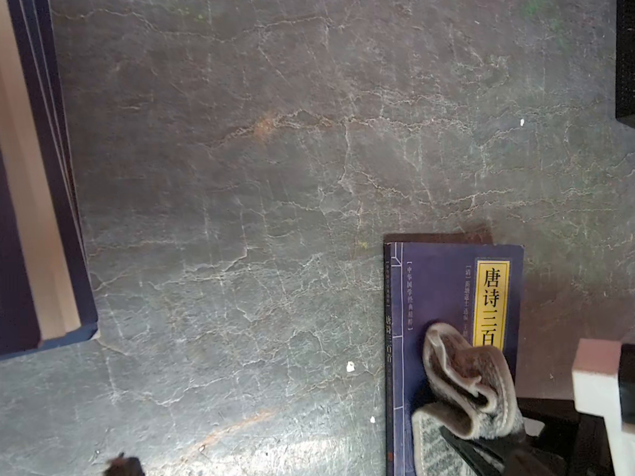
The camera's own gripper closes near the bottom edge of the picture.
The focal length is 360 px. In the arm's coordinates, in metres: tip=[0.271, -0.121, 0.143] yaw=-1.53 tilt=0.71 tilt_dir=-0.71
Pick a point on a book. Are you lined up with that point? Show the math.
Book: pixel (445, 281)
Spot straight below the gripper: (210, 366)
Gap right in the image ≈ 0.179 m
Gap up in the image ≈ 0.045 m
Image right, in the arm's axes = (cos(yaw), sin(yaw)) = (cos(-1.53), sin(-1.53)) = (0.041, -0.999)
Image up, in the arm's axes = (-sin(yaw), cos(yaw)) = (0.999, 0.041)
Move = gap right × image right + gap up × image up = 0.179 × (0.041, -0.999) + 0.045 × (0.999, 0.041) = (0.052, -0.177) m
New position = tip + move = (0.271, -0.121) + (0.052, -0.177) = (0.323, -0.298) m
Length of the move = √(0.052² + (-0.177)²) = 0.184 m
Lined up (within 0.02 m)? 0.184 ≥ 0.02, so no
